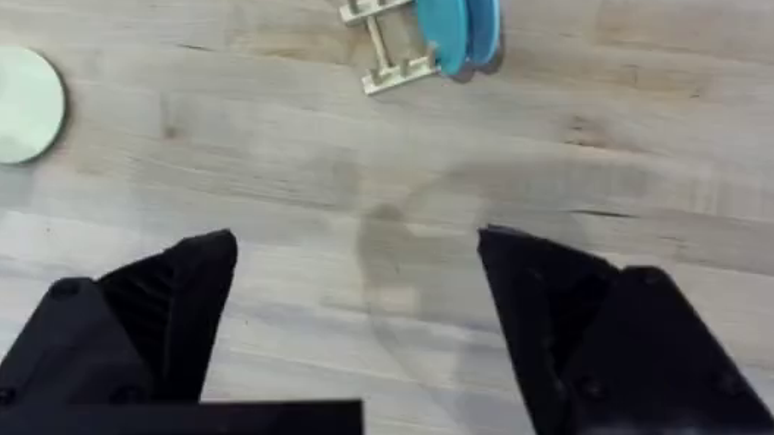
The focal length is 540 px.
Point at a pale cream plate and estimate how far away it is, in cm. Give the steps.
Pixel: (10, 91)
Opposite edges: (8, 47), (8, 163)
Size in pixels = 163 - 47 = 116 px
Physical size ≈ 11.4 cm
Depth = focal length * physical size / size in pixels = 540 * 11.4 / 116 = 53.1 cm
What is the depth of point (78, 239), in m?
0.524
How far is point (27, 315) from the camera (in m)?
0.529
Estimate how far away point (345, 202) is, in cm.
50.0
